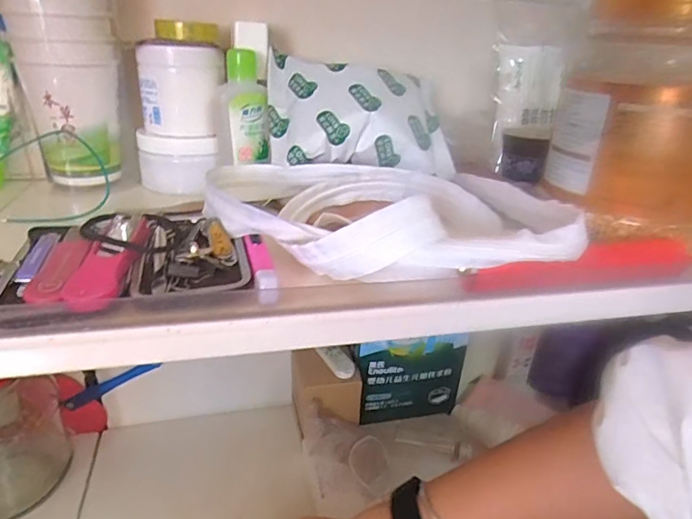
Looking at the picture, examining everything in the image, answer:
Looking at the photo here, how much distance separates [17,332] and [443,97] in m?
0.437

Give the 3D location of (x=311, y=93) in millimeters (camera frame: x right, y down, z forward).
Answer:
(-27, -132, 387)

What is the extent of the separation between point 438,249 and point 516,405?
503 mm

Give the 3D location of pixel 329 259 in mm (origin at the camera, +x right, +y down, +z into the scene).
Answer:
(-9, 0, 263)

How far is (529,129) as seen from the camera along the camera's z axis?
0.494 meters

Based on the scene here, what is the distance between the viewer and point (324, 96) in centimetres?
38.4

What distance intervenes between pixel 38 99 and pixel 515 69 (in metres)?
0.423

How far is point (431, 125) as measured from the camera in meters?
0.415

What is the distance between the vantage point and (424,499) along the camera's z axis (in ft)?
1.079

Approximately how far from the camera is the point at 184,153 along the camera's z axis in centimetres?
40.7

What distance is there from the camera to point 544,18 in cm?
49.7

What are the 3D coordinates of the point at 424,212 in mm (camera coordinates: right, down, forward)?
(43, -26, 268)

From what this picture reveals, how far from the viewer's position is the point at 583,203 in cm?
33.2

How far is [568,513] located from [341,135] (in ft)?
0.978

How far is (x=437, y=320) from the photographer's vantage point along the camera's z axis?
0.868 ft

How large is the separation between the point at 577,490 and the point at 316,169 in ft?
0.897

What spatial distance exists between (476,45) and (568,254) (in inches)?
11.45

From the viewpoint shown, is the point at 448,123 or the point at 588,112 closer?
the point at 588,112

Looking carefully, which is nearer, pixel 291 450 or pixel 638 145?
pixel 638 145

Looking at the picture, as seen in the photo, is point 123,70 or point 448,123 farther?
point 448,123

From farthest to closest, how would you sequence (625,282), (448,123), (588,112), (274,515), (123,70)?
(448,123) > (274,515) > (123,70) > (588,112) > (625,282)

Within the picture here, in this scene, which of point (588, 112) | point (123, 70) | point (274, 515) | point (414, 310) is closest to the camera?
point (414, 310)

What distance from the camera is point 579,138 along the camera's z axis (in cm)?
32.7
